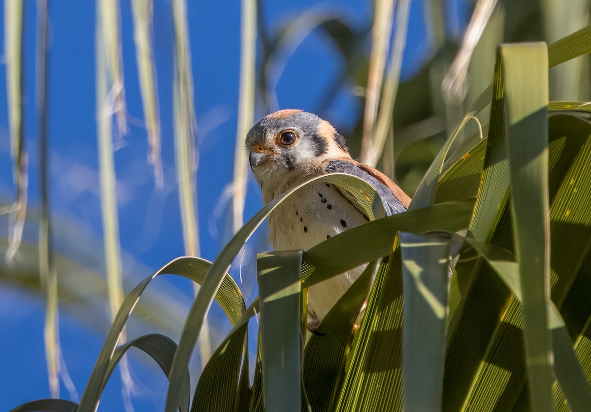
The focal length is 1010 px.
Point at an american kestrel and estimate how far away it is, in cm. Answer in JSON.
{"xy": [315, 202], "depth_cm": 46.2}
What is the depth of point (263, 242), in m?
0.484
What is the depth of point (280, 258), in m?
0.286
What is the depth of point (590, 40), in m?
0.292
